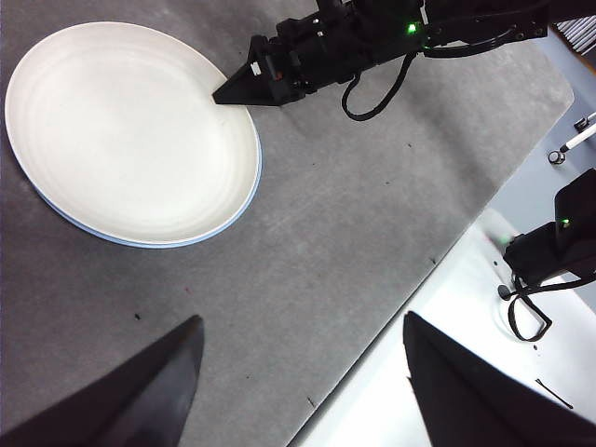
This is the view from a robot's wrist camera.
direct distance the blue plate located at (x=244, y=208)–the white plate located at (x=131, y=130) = 12.5 centimeters
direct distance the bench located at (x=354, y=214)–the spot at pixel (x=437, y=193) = 14.3 centimeters
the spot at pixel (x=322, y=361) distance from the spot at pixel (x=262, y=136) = 24.4 centimeters
